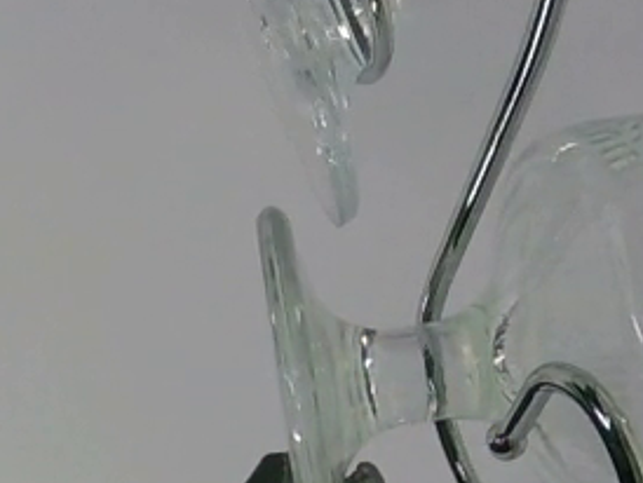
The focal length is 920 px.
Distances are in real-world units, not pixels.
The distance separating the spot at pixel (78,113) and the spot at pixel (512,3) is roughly 0.215 meters.
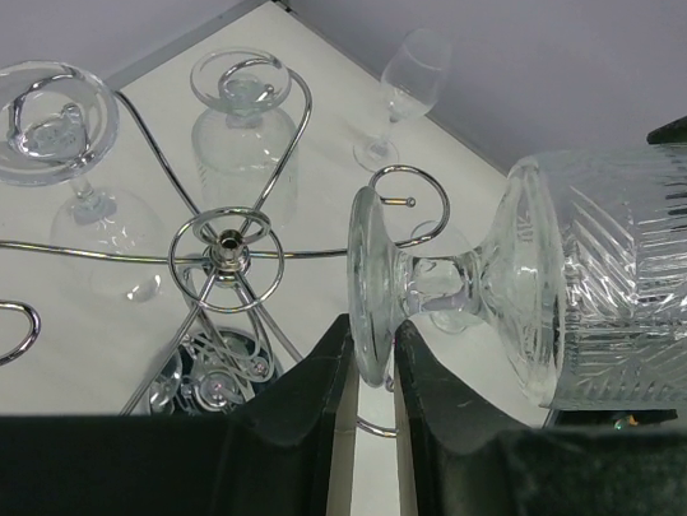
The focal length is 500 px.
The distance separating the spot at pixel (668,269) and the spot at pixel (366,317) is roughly 0.067 meters.
